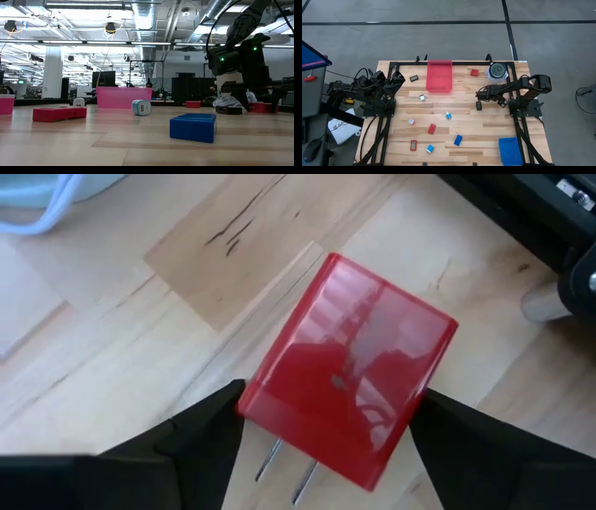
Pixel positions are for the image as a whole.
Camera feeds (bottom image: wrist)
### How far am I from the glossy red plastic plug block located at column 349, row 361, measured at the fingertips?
27 millimeters.

